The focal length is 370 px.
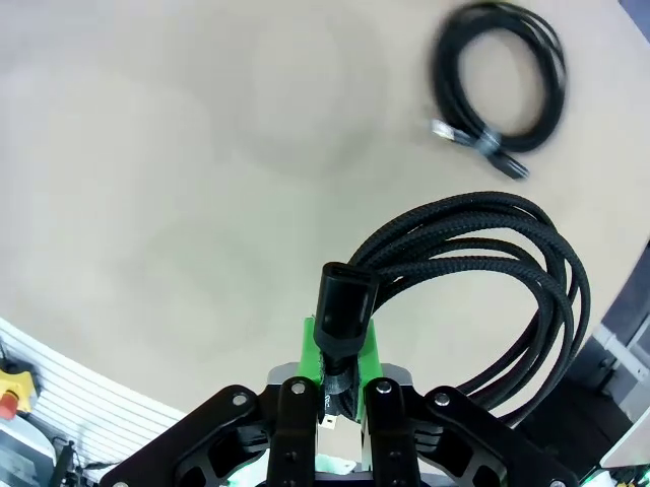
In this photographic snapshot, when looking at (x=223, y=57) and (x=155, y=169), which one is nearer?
(x=223, y=57)

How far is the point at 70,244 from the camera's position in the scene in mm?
263

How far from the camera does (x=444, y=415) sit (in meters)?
0.09

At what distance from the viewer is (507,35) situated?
234mm

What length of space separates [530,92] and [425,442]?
0.928 ft

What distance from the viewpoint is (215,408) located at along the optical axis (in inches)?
3.64

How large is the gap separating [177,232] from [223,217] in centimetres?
4.0

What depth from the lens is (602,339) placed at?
42.02 inches

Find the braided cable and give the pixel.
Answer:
(488, 264)

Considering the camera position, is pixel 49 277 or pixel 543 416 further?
pixel 543 416

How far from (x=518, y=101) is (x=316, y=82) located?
0.543 ft

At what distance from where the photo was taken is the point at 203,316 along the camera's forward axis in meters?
0.30

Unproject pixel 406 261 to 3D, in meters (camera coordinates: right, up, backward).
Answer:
(0.030, -0.003, -0.135)

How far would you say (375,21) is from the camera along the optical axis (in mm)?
226

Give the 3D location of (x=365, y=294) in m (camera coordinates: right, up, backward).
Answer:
(0.012, -0.013, -0.112)

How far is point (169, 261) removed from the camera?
0.916 ft

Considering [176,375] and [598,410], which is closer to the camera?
[176,375]

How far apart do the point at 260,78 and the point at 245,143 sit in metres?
0.05
